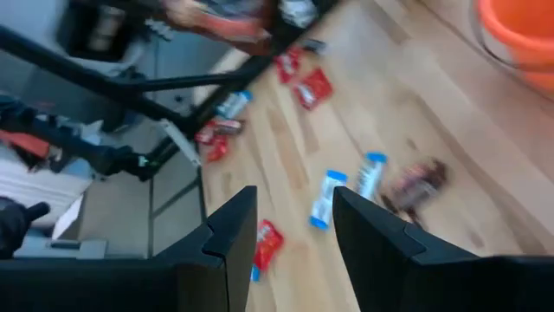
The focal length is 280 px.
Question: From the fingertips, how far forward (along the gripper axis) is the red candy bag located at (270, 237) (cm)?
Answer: 31.2

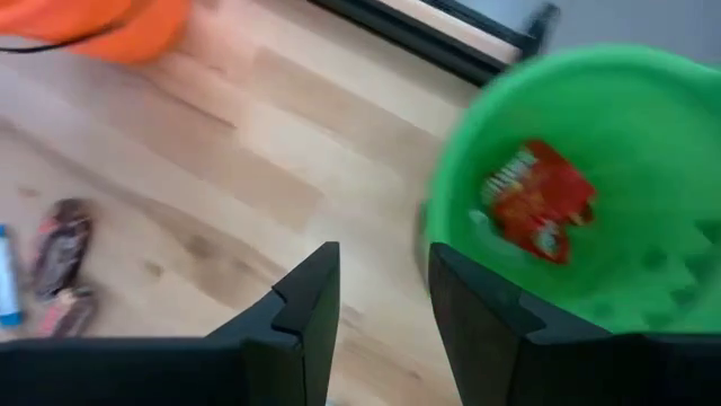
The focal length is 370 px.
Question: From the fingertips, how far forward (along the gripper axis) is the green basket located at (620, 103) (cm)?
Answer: 10.9

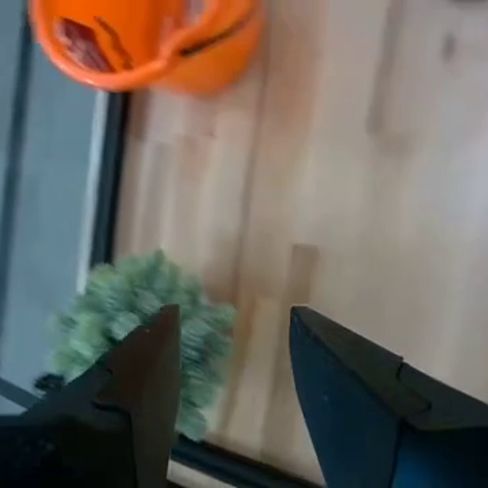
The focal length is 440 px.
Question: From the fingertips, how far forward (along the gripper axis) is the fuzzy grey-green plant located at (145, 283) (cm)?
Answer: 20.8

